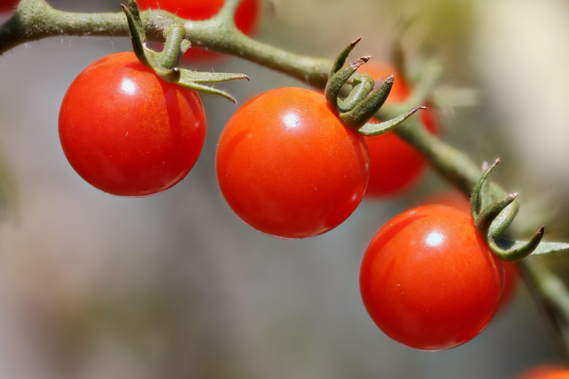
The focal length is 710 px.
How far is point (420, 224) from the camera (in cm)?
12.0
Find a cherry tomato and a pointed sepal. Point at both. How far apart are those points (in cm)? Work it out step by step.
Cherry tomato: pixel (291, 165), depth: about 10.9 cm
Pointed sepal: pixel (386, 124), depth: about 11.4 cm
Gap across the image: about 1.7 cm
Depth gap = 11.4 - 10.9 = 0.5 cm
Distance = sqrt(gap across the image^2 + depth gap^2) = sqrt(1.7^2 + 0.5^2) = 1.8 cm
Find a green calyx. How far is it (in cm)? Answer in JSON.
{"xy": [361, 96], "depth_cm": 11.5}
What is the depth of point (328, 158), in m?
0.11
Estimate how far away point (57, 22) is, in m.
0.12
